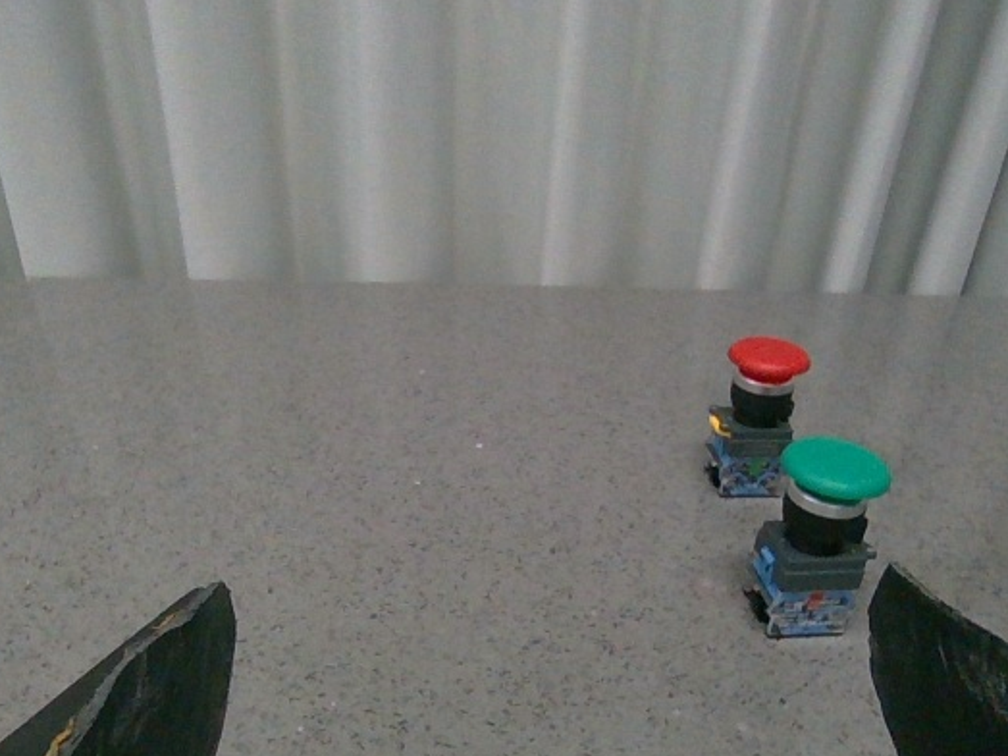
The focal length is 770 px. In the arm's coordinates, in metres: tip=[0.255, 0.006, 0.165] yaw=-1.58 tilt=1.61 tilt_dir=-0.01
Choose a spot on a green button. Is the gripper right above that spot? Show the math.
Green button: at (829, 467)
Spot straight below the gripper: below the image
Error right in the image ≈ 0.123 m
Error up in the image ≈ 0.159 m
Image right, in the arm's axes = (cos(yaw), sin(yaw)) = (cos(-1.58), sin(-1.58)) = (-0.009, -1.000)
Image up, in the arm's axes = (-sin(yaw), cos(yaw)) = (1.000, -0.009)
Move = error right × image right + error up × image up = 0.123 × (-0.009, -1.000) + 0.159 × (1.000, -0.009) = (0.158, -0.124) m
Target = tip + move = (0.255, 0.006) + (0.158, -0.124) = (0.413, -0.118) m
Length of the move = √(0.158² + (-0.124)²) = 0.201 m
Lined up (within 0.02 m)? 0.201 ≥ 0.02, so no
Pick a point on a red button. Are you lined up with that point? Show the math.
Red button: at (766, 359)
Spot straight below the gripper: below the image
Error right in the image ≈ 0.132 m
Error up in the image ≈ 0.256 m
Image right, in the arm's axes = (cos(yaw), sin(yaw)) = (cos(-1.58), sin(-1.58)) = (-0.009, -1.000)
Image up, in the arm's axes = (-sin(yaw), cos(yaw)) = (1.000, -0.009)
Move = error right × image right + error up × image up = 0.132 × (-0.009, -1.000) + 0.256 × (1.000, -0.009) = (0.255, -0.134) m
Target = tip + move = (0.255, 0.006) + (0.255, -0.134) = (0.510, -0.128) m
Length of the move = √(0.255² + (-0.134)²) = 0.288 m
Lined up (within 0.02 m)? 0.288 ≥ 0.02, so no
